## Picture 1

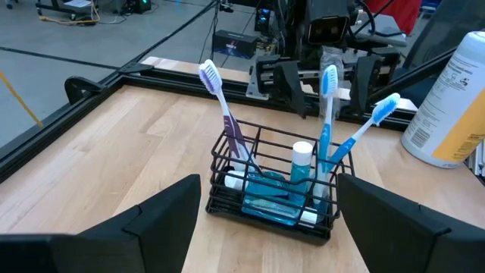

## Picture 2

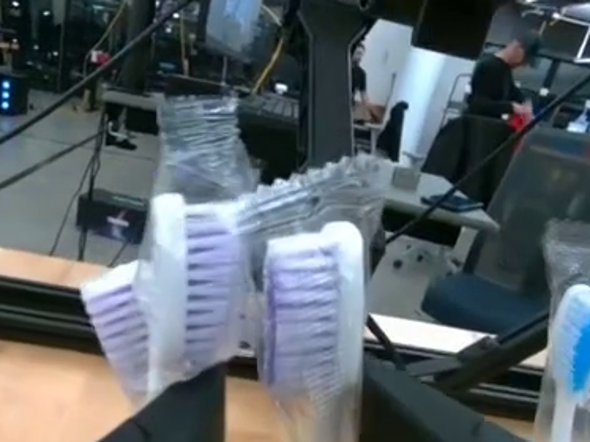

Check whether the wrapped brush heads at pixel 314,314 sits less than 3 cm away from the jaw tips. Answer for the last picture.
yes

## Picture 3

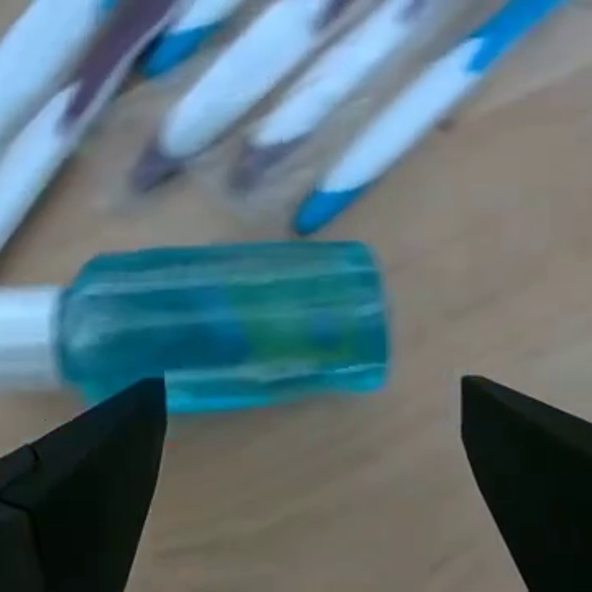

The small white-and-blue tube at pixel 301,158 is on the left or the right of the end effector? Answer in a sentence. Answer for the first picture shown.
To line up with the small white-and-blue tube at pixel 301,158, the gripper must shift right.

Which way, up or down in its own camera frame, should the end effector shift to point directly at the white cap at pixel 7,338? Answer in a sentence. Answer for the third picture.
For the fingers to point right at the white cap at pixel 7,338, the wrist-cam view says move up.

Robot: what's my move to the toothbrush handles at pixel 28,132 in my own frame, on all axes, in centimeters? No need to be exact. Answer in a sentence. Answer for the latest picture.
In gripper coordinates, the offset from the fingertips to the toothbrush handles at pixel 28,132 is 7 cm to the left, 5 cm up and 4 cm forward.

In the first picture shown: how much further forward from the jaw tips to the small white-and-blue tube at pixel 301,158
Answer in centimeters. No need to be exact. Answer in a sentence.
The forward offset of the small white-and-blue tube at pixel 301,158 from the gripper's fingertips along the gripper's axis is 16 cm.

